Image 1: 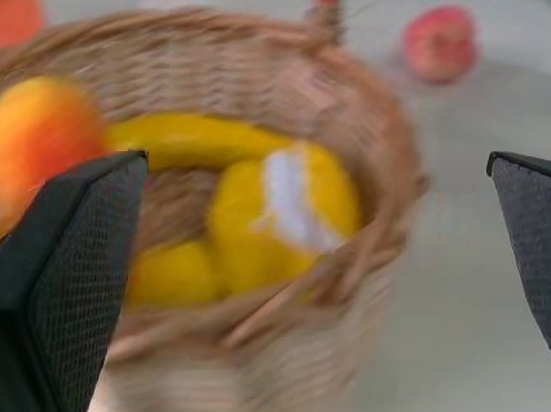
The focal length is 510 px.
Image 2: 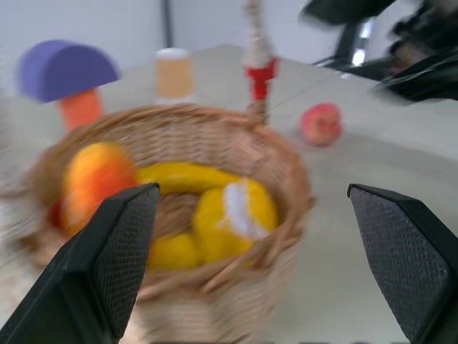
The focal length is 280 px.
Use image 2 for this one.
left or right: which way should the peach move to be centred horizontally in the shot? left
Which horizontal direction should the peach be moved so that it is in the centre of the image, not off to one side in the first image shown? left
